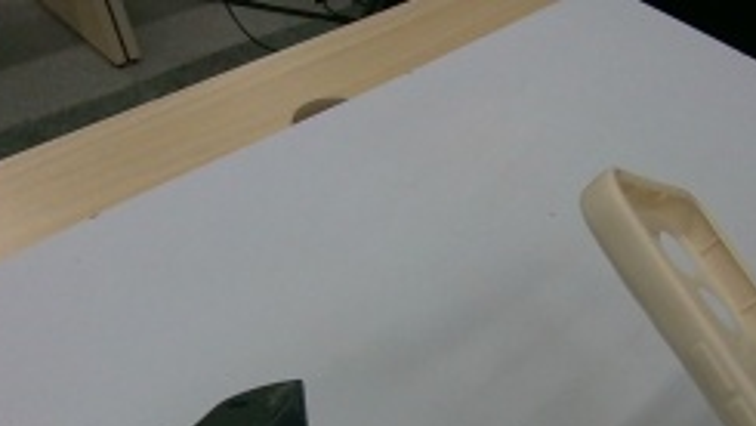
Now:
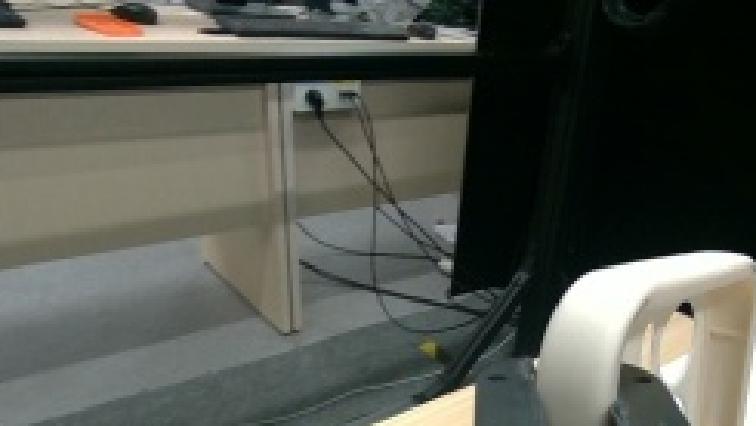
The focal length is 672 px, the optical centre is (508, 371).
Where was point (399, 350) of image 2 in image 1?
hidden
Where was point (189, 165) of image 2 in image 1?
out of view
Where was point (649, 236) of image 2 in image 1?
out of view
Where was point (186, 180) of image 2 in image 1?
out of view
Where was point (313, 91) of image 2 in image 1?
out of view
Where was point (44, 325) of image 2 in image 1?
out of view
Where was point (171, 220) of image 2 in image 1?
out of view
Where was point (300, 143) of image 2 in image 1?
out of view
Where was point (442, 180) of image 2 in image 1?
out of view
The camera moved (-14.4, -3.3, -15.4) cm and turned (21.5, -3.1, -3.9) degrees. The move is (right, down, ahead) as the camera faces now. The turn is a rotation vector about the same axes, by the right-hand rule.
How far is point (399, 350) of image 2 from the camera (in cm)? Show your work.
Same point in image 1: hidden, so can't triangulate
Estimated depth ~ 185.6 cm
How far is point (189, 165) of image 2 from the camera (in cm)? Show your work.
Same point in image 1: out of view, so can't triangulate
Estimated depth ~ 148.6 cm
